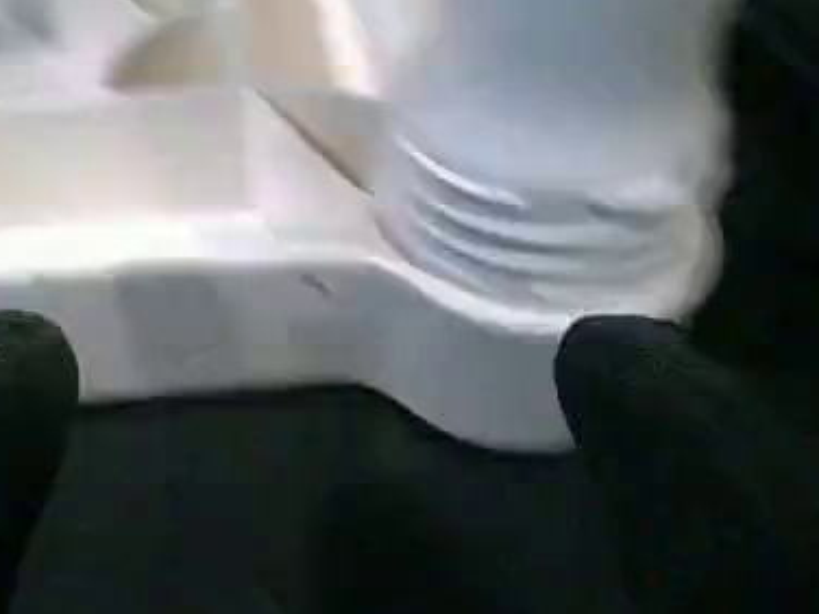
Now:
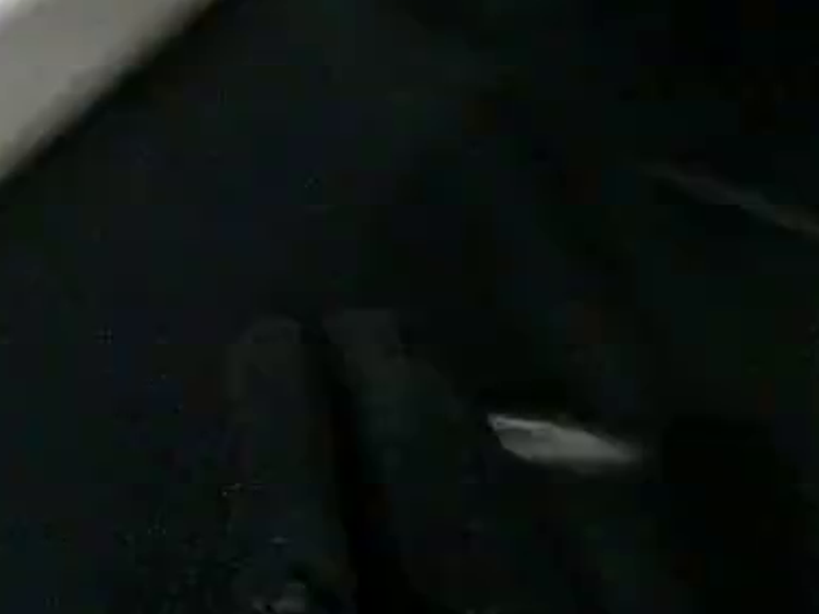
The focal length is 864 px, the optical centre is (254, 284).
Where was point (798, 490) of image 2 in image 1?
out of view
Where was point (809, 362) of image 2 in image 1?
out of view
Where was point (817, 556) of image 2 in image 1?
out of view
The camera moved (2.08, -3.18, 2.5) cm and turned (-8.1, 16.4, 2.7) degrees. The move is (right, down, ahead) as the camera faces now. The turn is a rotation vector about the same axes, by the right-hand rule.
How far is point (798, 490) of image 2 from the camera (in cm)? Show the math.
Same point in image 1: out of view, so can't triangulate
Depth by eye ~ 17.6 cm
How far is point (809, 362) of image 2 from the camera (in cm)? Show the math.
Same point in image 1: out of view, so can't triangulate
Depth by eye ~ 19.6 cm
